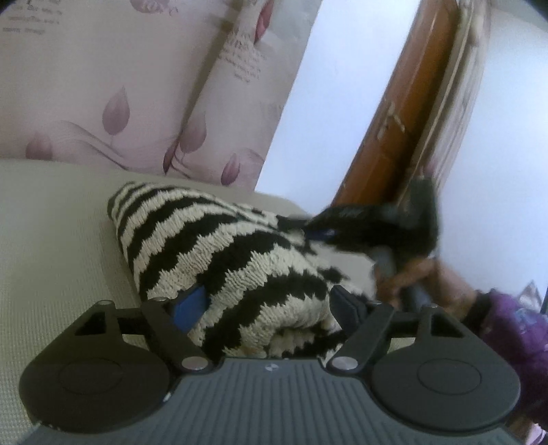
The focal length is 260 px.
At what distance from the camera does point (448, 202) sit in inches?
51.75

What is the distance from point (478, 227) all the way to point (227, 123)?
1.56 metres

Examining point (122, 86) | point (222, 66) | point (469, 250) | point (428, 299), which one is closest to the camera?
point (428, 299)

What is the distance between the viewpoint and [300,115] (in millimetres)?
655

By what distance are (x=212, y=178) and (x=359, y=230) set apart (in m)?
0.41

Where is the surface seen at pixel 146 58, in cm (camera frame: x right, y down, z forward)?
(-22.4, -30.1, 34.0)

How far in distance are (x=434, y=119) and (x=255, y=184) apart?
1.07 metres

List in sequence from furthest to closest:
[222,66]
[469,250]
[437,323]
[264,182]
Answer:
1. [469,250]
2. [264,182]
3. [222,66]
4. [437,323]

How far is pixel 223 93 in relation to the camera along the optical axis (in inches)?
17.59

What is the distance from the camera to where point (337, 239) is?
291 millimetres

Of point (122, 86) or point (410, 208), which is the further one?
point (122, 86)

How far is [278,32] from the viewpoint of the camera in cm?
44.2

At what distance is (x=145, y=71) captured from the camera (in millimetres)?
355

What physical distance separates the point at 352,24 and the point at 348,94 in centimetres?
24.5

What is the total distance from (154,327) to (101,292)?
0.491 ft

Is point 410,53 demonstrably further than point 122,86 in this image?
Yes

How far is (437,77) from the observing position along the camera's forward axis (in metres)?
1.02

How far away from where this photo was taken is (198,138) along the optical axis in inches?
18.90

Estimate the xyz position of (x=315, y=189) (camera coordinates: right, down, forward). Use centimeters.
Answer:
(15.6, -12.9, 87.9)

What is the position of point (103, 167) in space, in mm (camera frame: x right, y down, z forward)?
(-320, -111, 400)

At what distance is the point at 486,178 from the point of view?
1.13 m

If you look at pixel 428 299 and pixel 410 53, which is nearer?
pixel 428 299

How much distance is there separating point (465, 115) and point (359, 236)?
149.0 centimetres
